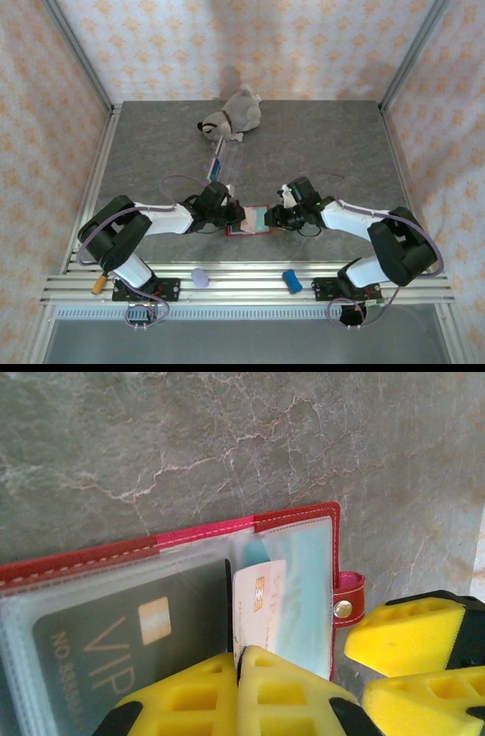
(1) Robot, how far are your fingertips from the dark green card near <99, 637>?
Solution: 43mm.
